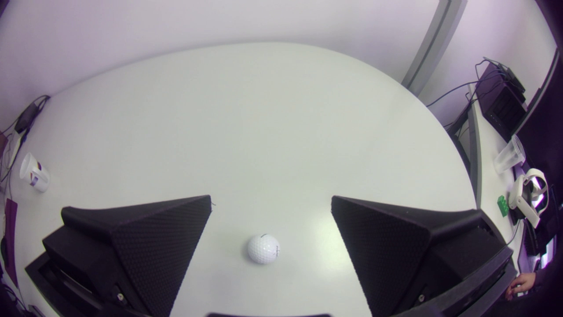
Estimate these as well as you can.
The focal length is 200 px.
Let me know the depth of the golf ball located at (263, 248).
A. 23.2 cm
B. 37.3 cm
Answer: A
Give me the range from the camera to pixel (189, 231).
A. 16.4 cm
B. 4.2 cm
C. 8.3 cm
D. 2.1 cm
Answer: C
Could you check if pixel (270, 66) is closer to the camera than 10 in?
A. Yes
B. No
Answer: B
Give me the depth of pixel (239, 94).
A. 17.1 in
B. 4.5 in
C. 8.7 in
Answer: A
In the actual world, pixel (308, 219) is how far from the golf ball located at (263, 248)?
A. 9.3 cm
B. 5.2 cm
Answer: A
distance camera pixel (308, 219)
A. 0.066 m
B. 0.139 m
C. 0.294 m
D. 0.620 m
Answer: C
